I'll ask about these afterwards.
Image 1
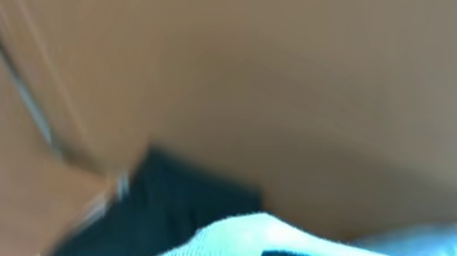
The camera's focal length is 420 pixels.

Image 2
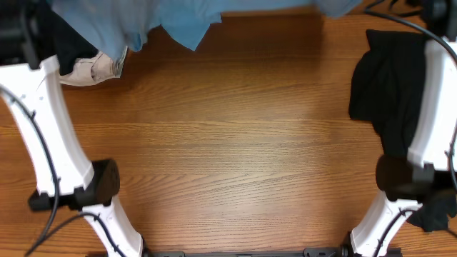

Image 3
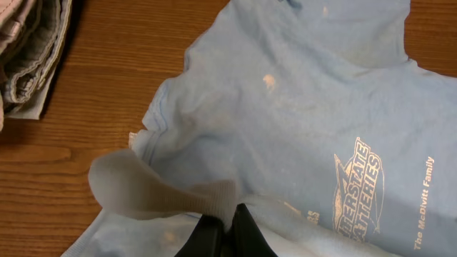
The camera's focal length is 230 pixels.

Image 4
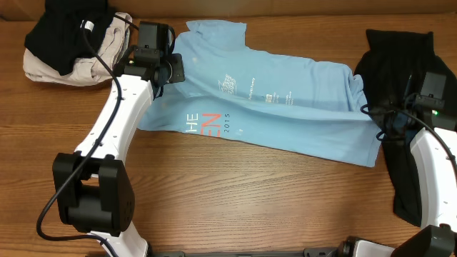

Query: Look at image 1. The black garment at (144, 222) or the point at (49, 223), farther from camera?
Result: point at (49, 223)
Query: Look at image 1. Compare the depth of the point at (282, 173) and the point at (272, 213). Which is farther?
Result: point at (272, 213)
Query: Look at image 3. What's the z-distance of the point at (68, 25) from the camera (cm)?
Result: 23.0
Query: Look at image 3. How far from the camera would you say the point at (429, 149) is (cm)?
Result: 26.0
